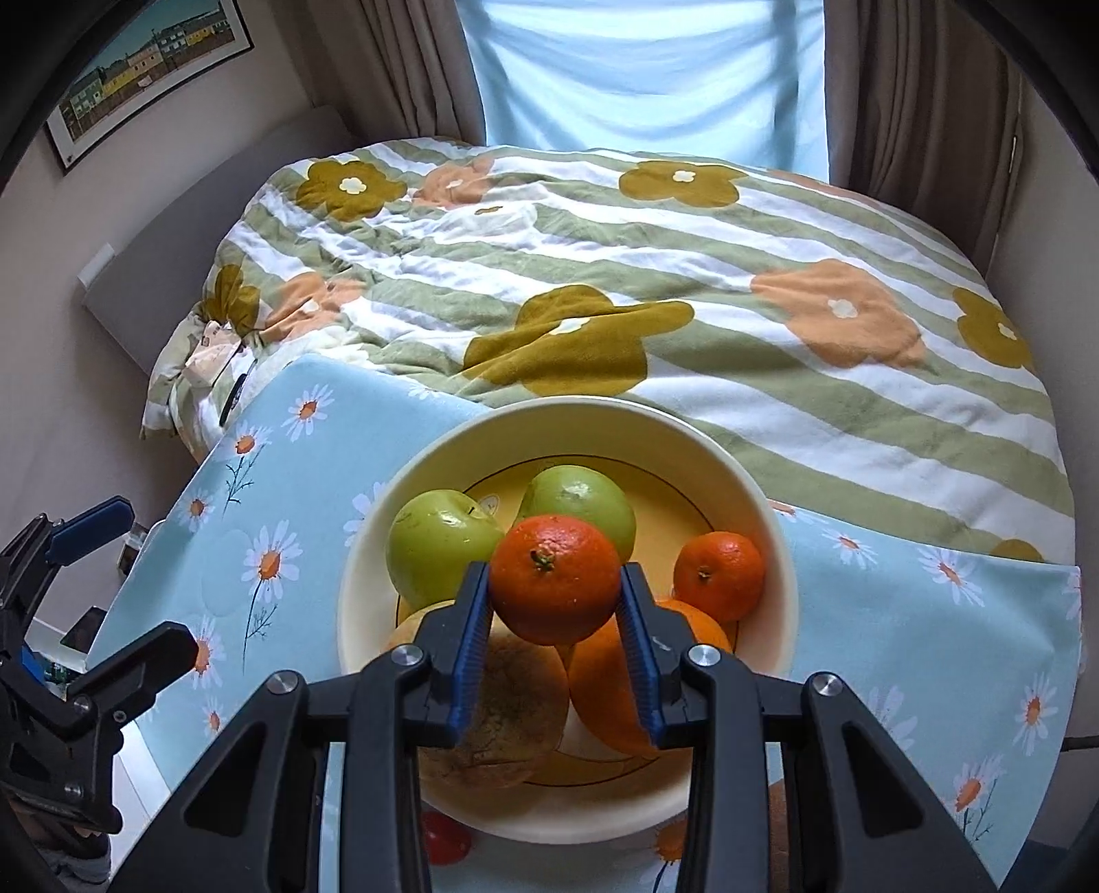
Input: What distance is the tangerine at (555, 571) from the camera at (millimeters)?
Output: Approximately 103 millimetres.
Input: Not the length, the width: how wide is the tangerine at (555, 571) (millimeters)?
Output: That'd be about 34 millimetres.
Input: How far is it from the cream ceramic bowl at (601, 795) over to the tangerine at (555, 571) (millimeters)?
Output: It comes to 111 millimetres.
